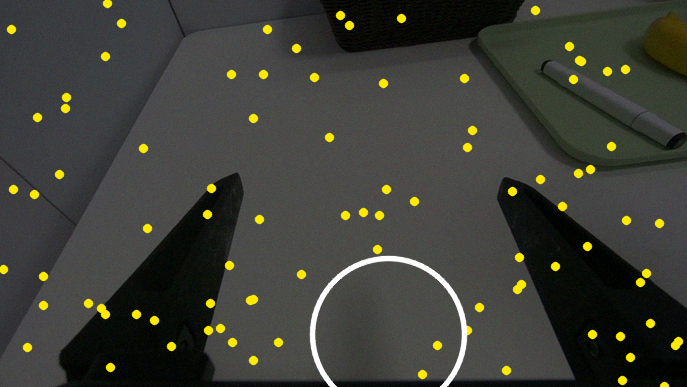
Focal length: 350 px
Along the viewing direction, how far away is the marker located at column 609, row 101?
~311mm.
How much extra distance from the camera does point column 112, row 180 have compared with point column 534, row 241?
~229mm.
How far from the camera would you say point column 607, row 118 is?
~312mm.
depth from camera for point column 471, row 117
~337mm.
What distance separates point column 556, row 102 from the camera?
~335mm.
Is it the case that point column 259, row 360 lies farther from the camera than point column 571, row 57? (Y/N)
N.
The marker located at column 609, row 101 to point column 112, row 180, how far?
~470mm.
